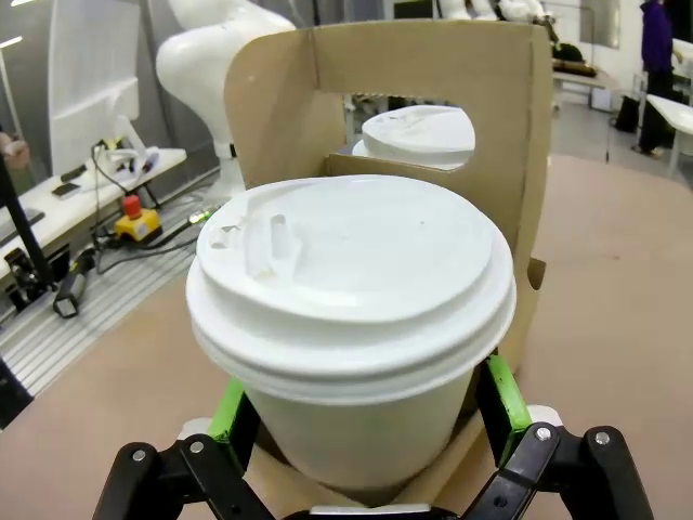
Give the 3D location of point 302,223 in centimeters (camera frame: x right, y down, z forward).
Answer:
(-1.1, -1.1, 9.9)

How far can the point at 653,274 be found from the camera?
32.2 cm

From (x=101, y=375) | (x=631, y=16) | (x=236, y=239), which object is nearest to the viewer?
(x=236, y=239)

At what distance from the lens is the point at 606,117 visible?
4.20 metres

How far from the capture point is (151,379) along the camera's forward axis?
0.29 meters

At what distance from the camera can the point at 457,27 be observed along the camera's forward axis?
0.381 ft

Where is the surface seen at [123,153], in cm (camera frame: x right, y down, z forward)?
(-64.2, -33.3, 98.2)

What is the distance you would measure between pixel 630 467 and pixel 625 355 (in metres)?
0.24

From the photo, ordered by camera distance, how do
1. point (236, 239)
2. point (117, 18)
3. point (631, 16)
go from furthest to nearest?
point (631, 16) → point (117, 18) → point (236, 239)

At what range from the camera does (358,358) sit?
0.07 m

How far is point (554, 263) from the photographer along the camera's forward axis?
358 millimetres

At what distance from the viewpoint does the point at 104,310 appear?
60.1 cm

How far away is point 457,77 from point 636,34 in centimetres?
593.6

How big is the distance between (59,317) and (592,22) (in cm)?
612.6

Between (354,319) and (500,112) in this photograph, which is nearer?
(354,319)

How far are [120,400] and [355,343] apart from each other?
28.6 cm

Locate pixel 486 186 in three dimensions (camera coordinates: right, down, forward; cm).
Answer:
(5.3, -3.1, 13.9)

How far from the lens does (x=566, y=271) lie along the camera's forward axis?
34.7 centimetres

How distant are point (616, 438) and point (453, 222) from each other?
0.238 feet

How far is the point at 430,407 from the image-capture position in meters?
0.09

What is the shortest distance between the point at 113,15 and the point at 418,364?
109.0 cm

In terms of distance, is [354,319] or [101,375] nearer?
[354,319]
